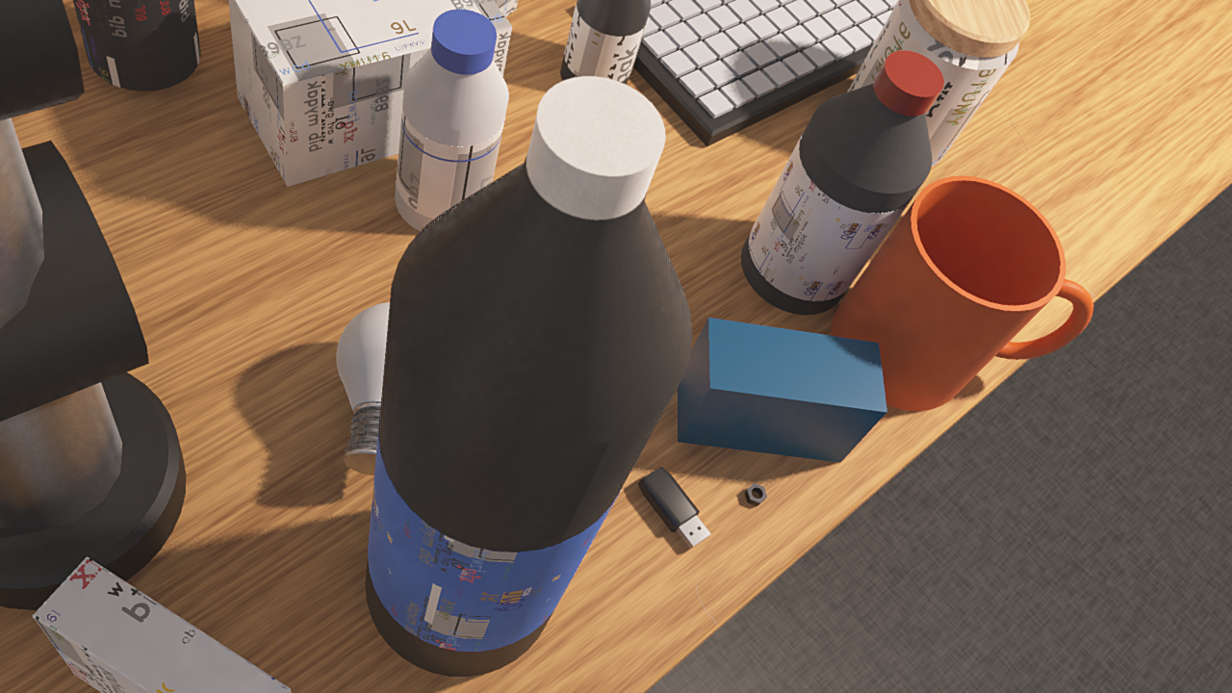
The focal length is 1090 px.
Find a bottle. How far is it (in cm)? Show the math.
Position in the image: (843, 188)
Edges: (797, 145), (899, 216)
Span in the image = √((899 - 797)² + (216 - 145)²) = 124 px
Physical span ≈ 6.4 cm
Distance from the camera = focal length · physical span / span in the image = 1090 · 6.4 / 124 = 56.3 cm
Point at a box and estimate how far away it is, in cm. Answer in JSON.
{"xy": [335, 74], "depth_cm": 54.8}
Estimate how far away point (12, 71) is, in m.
0.24
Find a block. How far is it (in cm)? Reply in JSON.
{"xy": [780, 391], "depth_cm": 53.1}
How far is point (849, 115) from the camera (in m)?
0.54
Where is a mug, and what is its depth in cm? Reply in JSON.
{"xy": [945, 319], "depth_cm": 54.4}
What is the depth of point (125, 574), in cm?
46.5
